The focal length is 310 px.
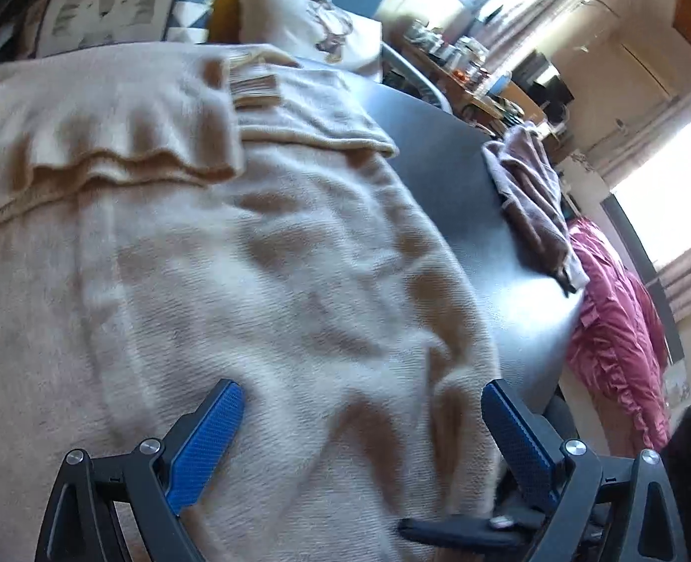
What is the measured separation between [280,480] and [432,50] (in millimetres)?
1553

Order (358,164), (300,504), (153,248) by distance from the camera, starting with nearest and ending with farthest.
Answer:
(300,504), (153,248), (358,164)

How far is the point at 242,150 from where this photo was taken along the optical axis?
0.186 meters

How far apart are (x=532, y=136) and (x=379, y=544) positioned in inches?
29.77

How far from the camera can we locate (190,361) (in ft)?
0.366

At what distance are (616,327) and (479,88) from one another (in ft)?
3.868

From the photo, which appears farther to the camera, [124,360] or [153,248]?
[153,248]

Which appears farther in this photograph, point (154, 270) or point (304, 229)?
point (304, 229)

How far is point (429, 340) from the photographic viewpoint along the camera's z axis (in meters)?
0.182

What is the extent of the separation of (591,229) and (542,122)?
33.77 inches

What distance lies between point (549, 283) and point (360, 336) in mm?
402

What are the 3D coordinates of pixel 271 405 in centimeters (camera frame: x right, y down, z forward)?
(-3.2, 5.3, 12.1)

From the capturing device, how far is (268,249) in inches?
6.40

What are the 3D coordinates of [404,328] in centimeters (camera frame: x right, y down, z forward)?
(3.5, 2.8, 17.9)

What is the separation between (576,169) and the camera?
2.043 meters

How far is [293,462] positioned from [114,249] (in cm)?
12.6

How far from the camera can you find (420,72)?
3.700 ft

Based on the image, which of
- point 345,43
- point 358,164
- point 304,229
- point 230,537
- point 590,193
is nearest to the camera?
point 230,537

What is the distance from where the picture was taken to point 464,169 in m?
0.436

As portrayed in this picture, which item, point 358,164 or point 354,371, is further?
point 358,164

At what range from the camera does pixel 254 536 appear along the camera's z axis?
0.085 metres

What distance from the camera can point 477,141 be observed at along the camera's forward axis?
0.598 m

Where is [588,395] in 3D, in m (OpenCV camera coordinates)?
(1.035, 0.476, 0.932)
